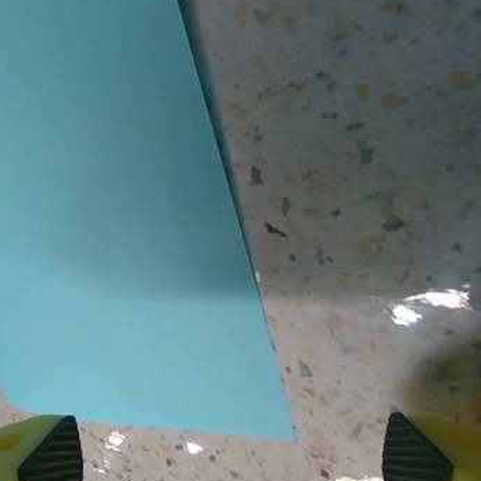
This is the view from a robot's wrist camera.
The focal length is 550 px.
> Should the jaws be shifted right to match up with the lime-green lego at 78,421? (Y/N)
I can't find the lime-green lego in this picture.
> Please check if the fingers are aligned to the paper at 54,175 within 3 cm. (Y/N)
N
